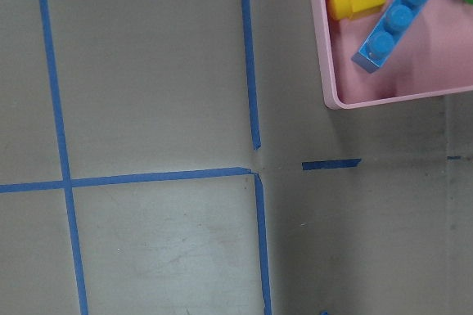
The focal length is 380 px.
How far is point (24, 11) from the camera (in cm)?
44.8
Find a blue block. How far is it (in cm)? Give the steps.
Position in the image: (375, 50)
Opposite edges: (378, 21), (401, 38)
Span in pixels = √((401 - 378)² + (38 - 21)²) = 29 px
True span ≈ 3.1 cm
Distance from the camera = focal length · true span / span in pixels = 380 · 3.1 / 29 = 40.6 cm
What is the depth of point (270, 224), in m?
0.48
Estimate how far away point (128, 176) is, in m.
0.47
